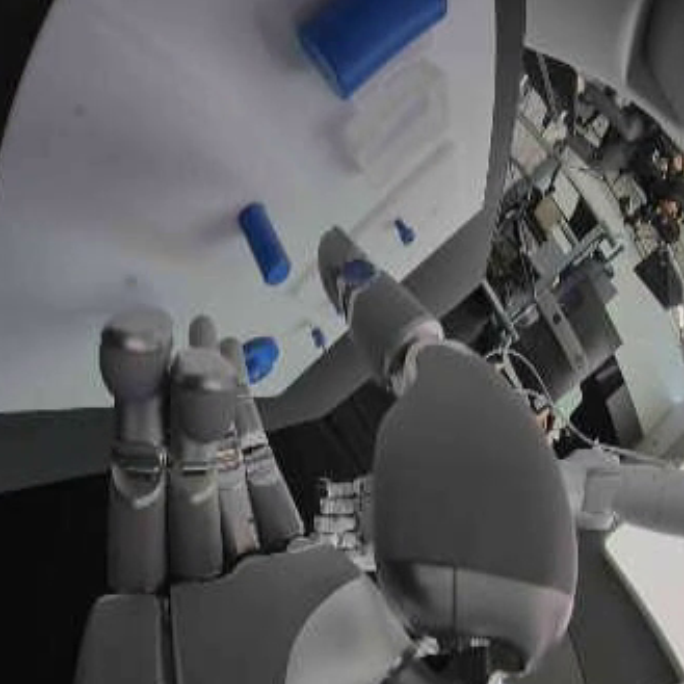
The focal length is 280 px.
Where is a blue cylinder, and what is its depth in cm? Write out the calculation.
Pixel: (256, 225)
Edges: (249, 207), (281, 281)
Size in pixels = sqrt((281 - 249)^2 + (281 - 207)^2) = 81 px
Physical size ≈ 4.2 cm
Depth = focal length * physical size / size in pixels = 280 * 4.2 / 81 = 14.5 cm
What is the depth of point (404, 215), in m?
0.233
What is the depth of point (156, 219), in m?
0.120
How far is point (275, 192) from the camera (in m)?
0.154
